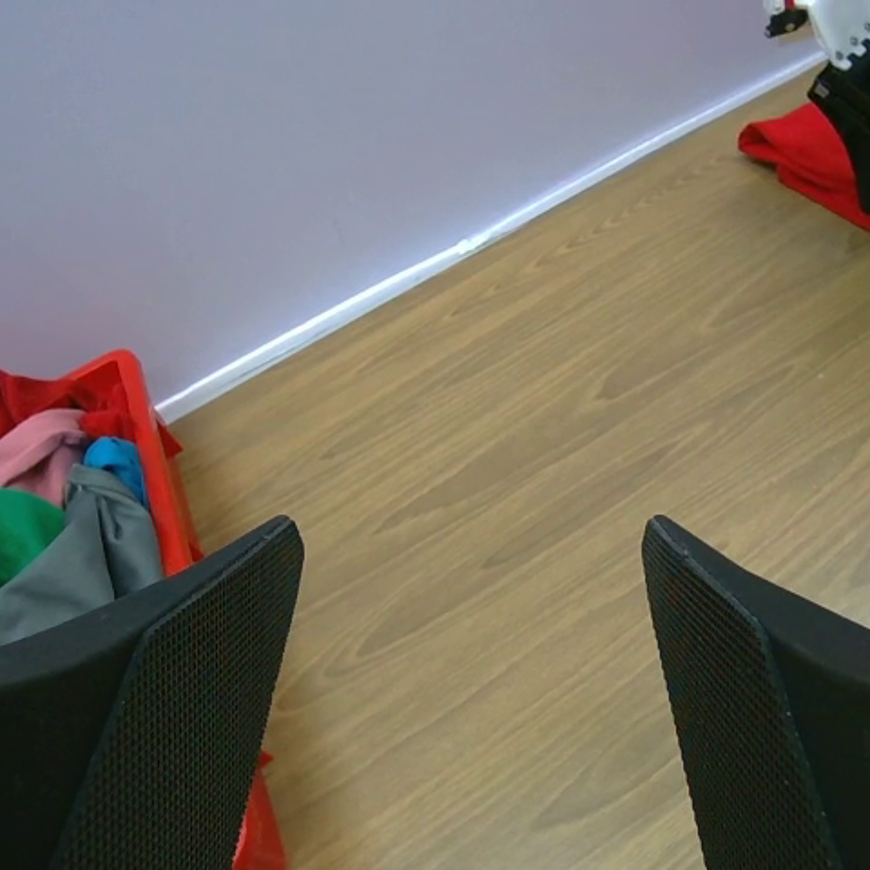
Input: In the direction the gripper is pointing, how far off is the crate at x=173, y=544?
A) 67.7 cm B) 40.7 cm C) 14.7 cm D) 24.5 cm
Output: C)
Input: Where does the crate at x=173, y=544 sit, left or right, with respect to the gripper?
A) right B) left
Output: B)
